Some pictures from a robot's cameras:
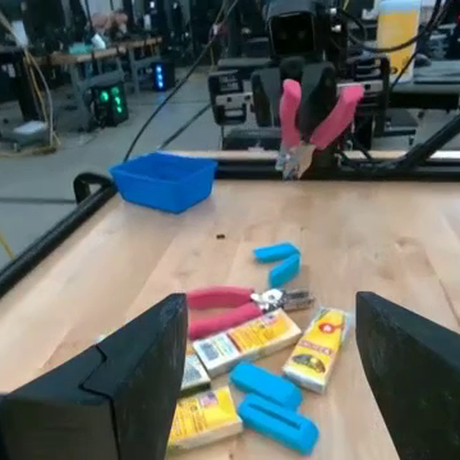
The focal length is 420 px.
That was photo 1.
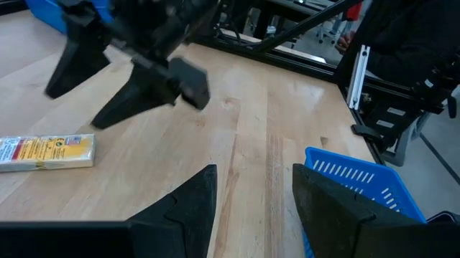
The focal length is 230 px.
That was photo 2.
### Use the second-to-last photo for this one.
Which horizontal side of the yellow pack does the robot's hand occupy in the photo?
left

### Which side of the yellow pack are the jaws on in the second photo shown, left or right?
right

